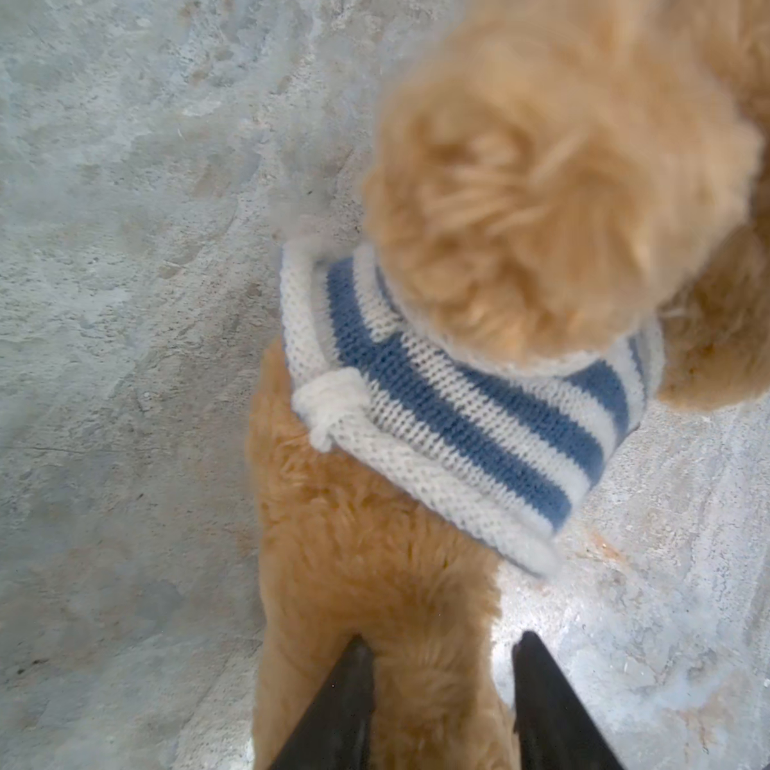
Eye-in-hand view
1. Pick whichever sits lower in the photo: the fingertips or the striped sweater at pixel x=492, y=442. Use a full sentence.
The fingertips are lower in the photo.
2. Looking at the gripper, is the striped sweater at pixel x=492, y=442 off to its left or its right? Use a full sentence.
To reach the striped sweater at pixel x=492, y=442, the hand has to go right.
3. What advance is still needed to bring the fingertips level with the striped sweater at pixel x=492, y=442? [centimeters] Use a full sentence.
The axial distance from the jaws to the striped sweater at pixel x=492, y=442 is 1.6 centimeters.
